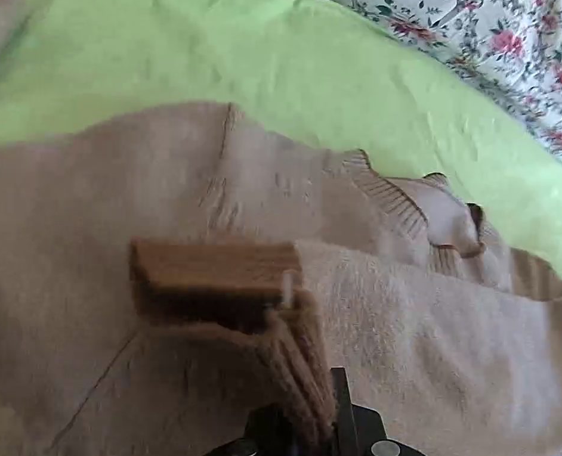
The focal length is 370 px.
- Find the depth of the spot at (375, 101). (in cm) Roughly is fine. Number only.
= 34
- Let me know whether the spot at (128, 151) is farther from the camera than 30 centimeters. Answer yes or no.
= no
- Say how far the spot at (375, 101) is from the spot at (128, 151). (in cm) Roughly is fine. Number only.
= 25
